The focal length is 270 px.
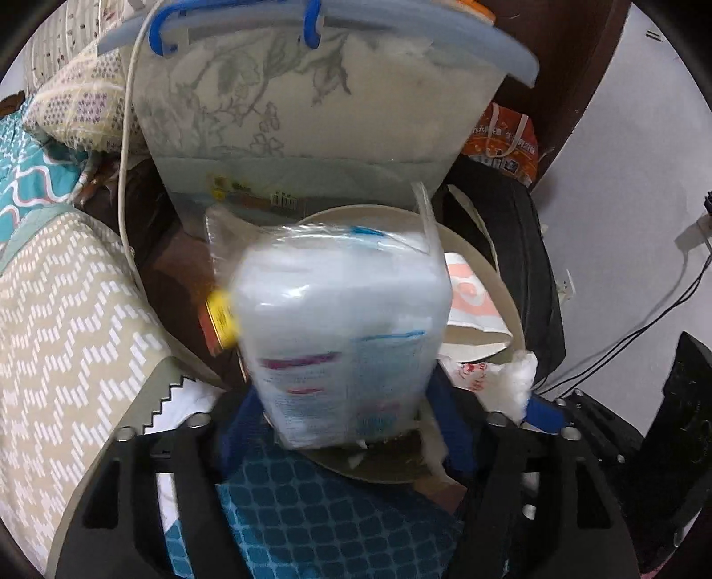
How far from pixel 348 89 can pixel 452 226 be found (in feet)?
1.460

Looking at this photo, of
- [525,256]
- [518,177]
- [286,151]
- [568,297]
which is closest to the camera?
[286,151]

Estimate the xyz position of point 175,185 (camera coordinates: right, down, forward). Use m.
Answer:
(-0.253, -0.165, 0.312)

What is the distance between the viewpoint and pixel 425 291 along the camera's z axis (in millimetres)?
77

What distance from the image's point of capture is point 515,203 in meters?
0.624

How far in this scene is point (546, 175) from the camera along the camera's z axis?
0.731 m

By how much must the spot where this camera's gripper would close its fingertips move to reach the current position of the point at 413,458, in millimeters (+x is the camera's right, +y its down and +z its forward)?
(37, 59, 8)

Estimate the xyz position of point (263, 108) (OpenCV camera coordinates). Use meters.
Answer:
(-0.079, -0.174, 0.195)

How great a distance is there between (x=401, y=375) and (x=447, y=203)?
600 mm

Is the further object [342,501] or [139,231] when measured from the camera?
[139,231]

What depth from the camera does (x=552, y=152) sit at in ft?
2.183

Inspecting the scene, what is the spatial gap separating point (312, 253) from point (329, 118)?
0.190 metres

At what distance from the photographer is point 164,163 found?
0.900 ft

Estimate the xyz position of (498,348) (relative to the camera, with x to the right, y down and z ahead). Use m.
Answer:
(0.121, 0.040, 0.197)

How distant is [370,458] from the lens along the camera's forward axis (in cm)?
13.5

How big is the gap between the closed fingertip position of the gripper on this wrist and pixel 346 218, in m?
0.141

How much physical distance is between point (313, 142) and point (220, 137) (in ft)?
0.345

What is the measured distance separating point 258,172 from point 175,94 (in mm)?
140

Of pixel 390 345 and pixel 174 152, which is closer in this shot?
pixel 390 345

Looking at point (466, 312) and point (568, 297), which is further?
point (568, 297)

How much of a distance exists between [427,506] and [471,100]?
291 millimetres

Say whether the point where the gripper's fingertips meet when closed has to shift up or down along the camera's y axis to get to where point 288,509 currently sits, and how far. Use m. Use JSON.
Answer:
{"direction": "down", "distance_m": 0.063}

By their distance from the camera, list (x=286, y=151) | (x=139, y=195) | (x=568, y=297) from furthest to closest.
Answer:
(x=568, y=297)
(x=139, y=195)
(x=286, y=151)

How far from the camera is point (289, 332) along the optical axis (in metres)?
0.075

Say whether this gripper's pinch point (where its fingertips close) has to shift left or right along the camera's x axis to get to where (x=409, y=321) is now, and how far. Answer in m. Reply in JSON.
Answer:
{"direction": "right", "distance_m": 0.018}

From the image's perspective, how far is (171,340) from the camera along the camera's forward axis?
0.487 feet

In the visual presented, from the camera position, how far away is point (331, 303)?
2.85 inches
